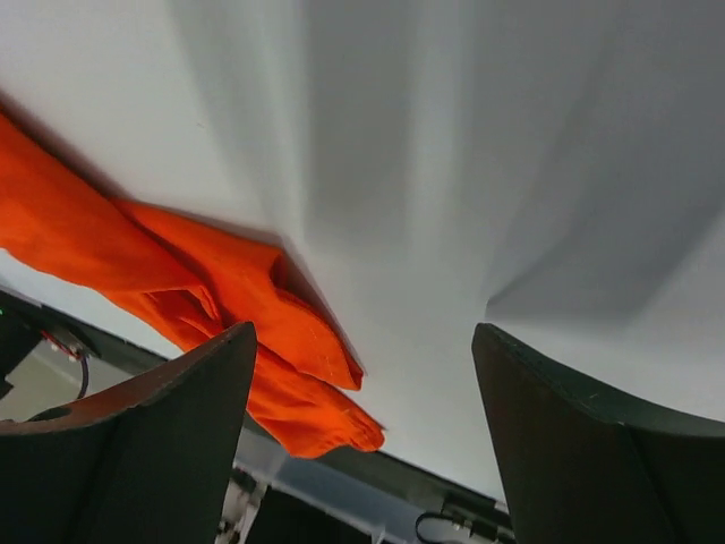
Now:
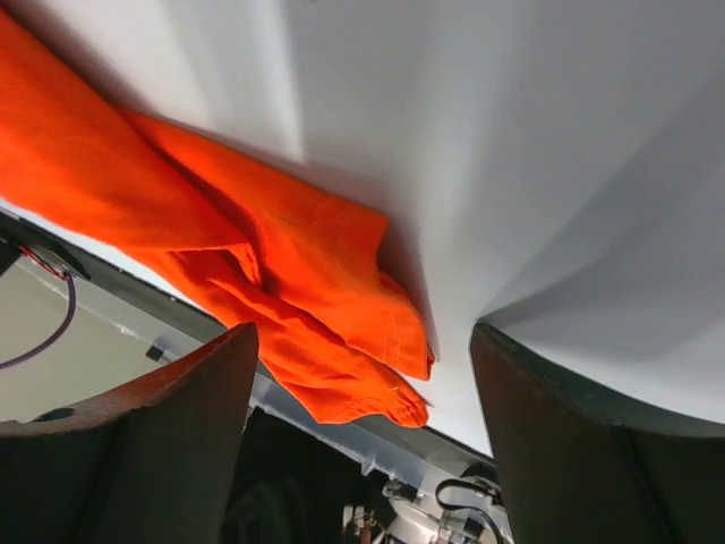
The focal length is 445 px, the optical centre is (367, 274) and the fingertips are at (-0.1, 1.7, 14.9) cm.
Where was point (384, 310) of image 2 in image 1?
[304, 325]
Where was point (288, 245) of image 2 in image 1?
[226, 281]
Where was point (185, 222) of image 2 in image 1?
[154, 271]
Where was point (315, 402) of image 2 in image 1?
[287, 436]
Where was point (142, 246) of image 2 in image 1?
[124, 291]
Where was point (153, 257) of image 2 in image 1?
[135, 303]
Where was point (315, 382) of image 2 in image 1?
[281, 413]
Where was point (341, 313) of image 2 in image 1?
[280, 336]
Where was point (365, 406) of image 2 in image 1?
[332, 438]
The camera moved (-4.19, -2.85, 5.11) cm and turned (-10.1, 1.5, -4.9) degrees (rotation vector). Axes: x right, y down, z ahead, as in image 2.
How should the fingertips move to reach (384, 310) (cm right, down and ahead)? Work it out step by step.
Match in image 1: (304, 325)
Lens distortion: small
Without the rotation = (304, 325) rotated by (10.1, -1.5, 4.9) degrees = (292, 240)
Parallax in x = 292 - 384 = -92 px
Pixels from centre = 292 - 367 = -75 px
Depth = (focal length × move right - pixels from centre × move ahead) / parallax = (445 × (-4.19) - (-75) × 5.11) / (-92) = (-1864.55 - (-383.25)) / (-92) = -1481.3 / (-92) = 16.1 cm
Right of the camera = (x - centre x) × depth / focal length = (384 - 367) × 16.1 / 445 = 0.6 cm
Down from the camera = (y - centre y) × depth / focal length = (310 - 274) × 16.1 / 445 = 1.3 cm
From the fingertips = (right, down, depth) - fingertips = (0.6, 1.3, 16.1) - (-0.1, 1.7, 14.9) = (0.7, -0.4, 1.2) cm
Between the fingers? maybe
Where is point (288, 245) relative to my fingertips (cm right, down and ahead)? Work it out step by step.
Match in image 1: (226, 281)
Lens distortion: small
Without the rotation = (226, 281) rotated by (10.1, -1.5, 4.9) degrees = (214, 189)
Parallax in x = 214 - 288 = -74 px
Pixels from centre = 214 - 367 = -153 px
Depth = (focal length × move right - pixels from centre × move ahead) / parallax = (445 × (-4.19) - (-153) × 5.11) / (-74) = (-1864.55 - (-781.83)) / (-74) = -1082.72 / (-74) = 14.6 cm
Right of the camera = (x - centre x) × depth / focal length = (288 - 367) × 14.6 / 445 = -2.6 cm
Down from the camera = (y - centre y) × depth / focal length = (245 - 274) × 14.6 / 445 = -1.0 cm
From the fingertips = (right, down, depth) - fingertips = (-2.6, -1.0, 14.6) - (-0.1, 1.7, 14.9) = (-2.5, -2.7, -0.3) cm
Between the fingers? no
